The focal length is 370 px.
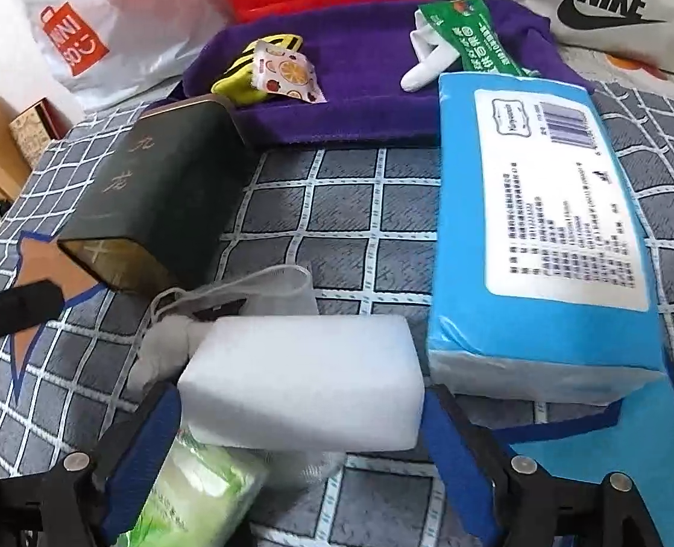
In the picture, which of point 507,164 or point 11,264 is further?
point 11,264

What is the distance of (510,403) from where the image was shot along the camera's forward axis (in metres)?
0.140

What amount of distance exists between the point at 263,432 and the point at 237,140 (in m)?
0.184

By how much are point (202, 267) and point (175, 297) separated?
24 millimetres

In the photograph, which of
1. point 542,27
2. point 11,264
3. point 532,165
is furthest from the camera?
point 11,264

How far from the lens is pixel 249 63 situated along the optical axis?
10.95 inches

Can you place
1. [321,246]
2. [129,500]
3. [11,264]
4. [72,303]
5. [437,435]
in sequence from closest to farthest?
1. [129,500]
2. [437,435]
3. [321,246]
4. [72,303]
5. [11,264]

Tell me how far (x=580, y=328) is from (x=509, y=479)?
0.056 m

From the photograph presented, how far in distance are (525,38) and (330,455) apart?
35.0 cm

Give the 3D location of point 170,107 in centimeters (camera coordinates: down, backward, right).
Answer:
(-11.5, -21.6, -11.0)

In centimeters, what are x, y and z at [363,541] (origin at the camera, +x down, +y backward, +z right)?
(10.6, -12.0, 1.3)

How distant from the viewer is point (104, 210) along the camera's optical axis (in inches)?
6.58

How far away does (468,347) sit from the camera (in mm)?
105

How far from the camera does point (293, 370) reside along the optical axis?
114 millimetres

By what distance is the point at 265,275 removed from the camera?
0.196 metres

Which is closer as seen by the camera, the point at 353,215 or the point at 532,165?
the point at 532,165

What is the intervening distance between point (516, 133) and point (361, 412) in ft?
0.428

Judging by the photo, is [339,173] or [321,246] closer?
[321,246]

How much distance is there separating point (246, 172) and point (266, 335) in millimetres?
146

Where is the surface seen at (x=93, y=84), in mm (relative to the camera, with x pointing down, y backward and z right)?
(-252, -359, -306)

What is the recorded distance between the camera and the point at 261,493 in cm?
13.8

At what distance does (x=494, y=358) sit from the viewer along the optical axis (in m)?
0.102

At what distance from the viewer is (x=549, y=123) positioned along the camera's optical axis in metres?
0.140
